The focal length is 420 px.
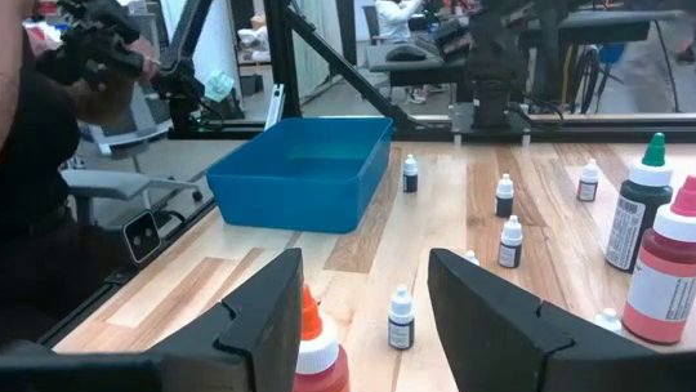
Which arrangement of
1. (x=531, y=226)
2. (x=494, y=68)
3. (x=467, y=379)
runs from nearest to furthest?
(x=467, y=379) < (x=531, y=226) < (x=494, y=68)

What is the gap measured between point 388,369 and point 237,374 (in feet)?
0.870

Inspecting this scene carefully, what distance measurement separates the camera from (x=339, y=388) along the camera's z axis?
20.2cm

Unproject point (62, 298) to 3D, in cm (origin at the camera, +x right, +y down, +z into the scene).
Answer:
(-30.4, 10.9, 42.7)

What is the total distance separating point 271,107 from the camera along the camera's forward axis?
0.747m

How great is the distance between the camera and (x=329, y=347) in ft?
0.640

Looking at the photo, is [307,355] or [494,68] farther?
[494,68]

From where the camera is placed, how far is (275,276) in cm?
8.7

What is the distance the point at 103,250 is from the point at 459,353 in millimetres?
426

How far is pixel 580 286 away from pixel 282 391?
13.94 inches

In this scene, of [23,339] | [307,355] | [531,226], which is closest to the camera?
[307,355]

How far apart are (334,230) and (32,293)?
0.330 meters

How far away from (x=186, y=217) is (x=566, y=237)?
0.440m

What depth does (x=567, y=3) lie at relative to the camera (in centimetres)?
47.2

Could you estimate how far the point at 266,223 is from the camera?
1.600ft

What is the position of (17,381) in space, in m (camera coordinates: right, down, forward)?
(-0.029, 0.016, 0.034)

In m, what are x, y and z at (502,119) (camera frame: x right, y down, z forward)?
(0.253, -0.127, 0.704)

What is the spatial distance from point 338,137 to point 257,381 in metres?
0.611

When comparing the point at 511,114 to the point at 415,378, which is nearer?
the point at 415,378

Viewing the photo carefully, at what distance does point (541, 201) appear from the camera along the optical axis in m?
0.511

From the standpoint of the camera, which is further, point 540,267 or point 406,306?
point 540,267

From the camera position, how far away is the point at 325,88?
80.1 cm

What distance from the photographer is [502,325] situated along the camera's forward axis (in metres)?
0.071
